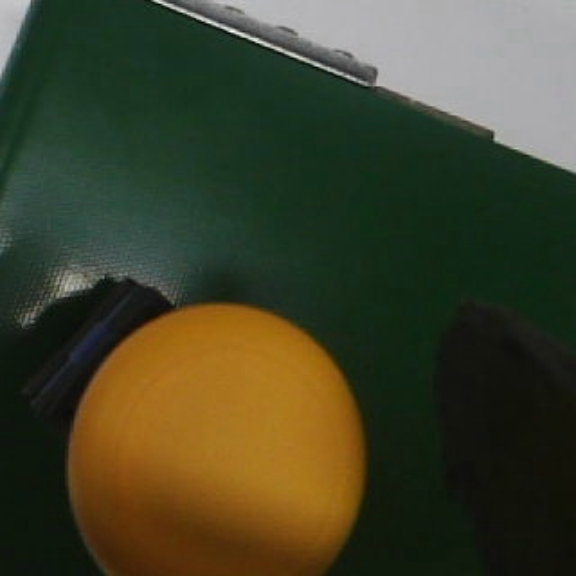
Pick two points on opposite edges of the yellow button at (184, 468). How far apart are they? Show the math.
Actual size ≈ 4.2 cm
Edge pixels: (97, 564), (309, 333)
Size in the image = √((309 − 97)² + (564 − 333)²) = 314 px
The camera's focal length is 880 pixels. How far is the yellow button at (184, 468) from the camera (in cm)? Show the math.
Depth = focal length × actual size ÷ size in the image = 880 × 4.2 ÷ 314 = 11.8 cm
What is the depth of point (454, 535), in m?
0.192
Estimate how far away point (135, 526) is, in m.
0.116
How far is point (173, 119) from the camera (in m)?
0.192
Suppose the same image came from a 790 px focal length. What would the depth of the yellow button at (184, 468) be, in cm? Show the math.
Depth = focal length × actual size ÷ size in the image = 790 × 4.2 ÷ 314 = 10.6 cm
